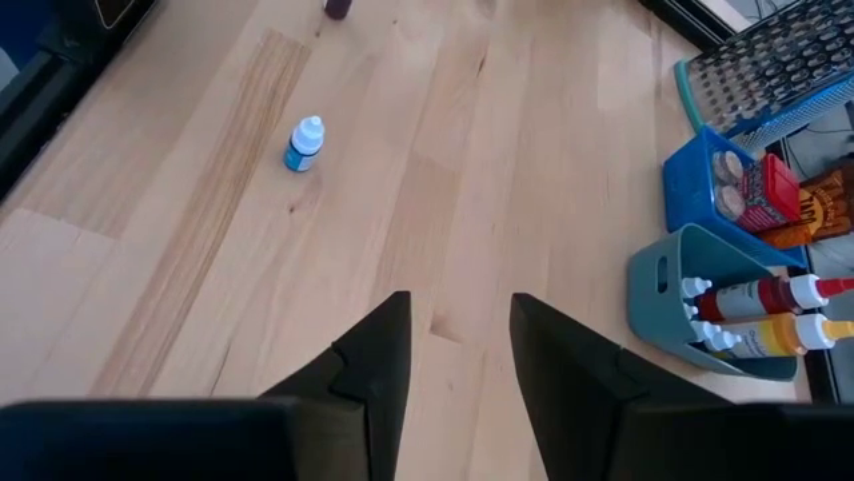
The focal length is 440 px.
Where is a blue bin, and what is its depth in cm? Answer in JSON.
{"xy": [689, 178], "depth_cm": 44.2}
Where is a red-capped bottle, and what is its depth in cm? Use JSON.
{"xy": [771, 294], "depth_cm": 37.5}
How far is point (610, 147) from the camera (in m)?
0.455
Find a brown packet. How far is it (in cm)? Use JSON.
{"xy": [825, 222], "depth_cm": 41.3}
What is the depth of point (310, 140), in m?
0.255
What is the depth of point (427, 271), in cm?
30.5
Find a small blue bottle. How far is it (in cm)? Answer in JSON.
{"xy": [307, 138], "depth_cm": 25.4}
